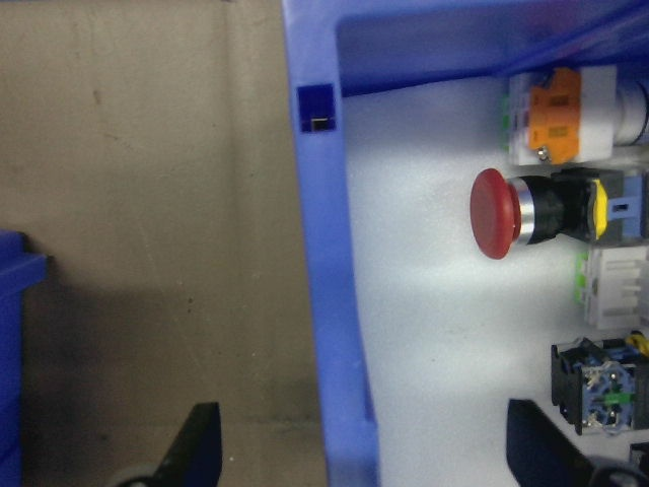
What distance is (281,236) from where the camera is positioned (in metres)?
0.248

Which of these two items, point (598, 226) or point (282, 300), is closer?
point (598, 226)

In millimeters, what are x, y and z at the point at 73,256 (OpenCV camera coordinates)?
(-136, 7, 250)

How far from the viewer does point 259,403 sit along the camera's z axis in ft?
0.868

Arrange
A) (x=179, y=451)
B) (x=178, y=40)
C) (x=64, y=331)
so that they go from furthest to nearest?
(x=64, y=331), (x=178, y=40), (x=179, y=451)

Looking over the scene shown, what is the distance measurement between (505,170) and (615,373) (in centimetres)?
10.4

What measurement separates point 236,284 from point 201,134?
0.080 metres

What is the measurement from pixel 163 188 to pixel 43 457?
176 mm

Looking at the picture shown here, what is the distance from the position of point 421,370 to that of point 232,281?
4.35 inches

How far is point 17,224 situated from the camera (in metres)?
0.247

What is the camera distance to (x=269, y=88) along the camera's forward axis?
23.4 cm

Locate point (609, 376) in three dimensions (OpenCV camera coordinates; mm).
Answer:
(125, 60, 208)

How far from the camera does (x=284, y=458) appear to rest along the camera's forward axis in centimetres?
27.1

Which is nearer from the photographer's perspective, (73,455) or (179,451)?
(179,451)

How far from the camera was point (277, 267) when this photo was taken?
0.824ft

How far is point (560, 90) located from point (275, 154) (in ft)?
0.436

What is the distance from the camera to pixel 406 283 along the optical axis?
238 millimetres

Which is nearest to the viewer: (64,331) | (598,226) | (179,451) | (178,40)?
(179,451)

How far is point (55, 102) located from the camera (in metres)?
0.236

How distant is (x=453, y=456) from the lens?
0.256 meters

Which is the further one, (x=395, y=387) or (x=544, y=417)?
(x=395, y=387)

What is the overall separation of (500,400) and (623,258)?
9.6 centimetres

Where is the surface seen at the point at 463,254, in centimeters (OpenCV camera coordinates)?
(6.8, 0.6, 23.5)
